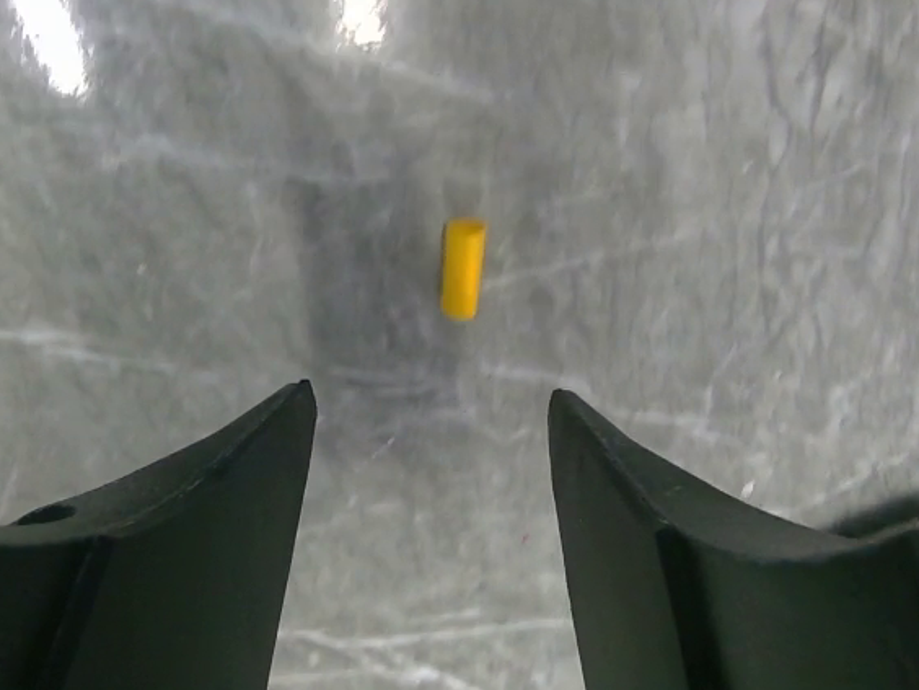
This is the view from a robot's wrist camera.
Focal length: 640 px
find the forward offset of the yellow cap at (465, 232) from the fingertips along the gripper's axis
Answer:
6.7 cm.
Are you pointing at the yellow cap at (465, 232) closely enough that the miss is under 2.4 cm? Reply YES or NO.
Answer:
YES.
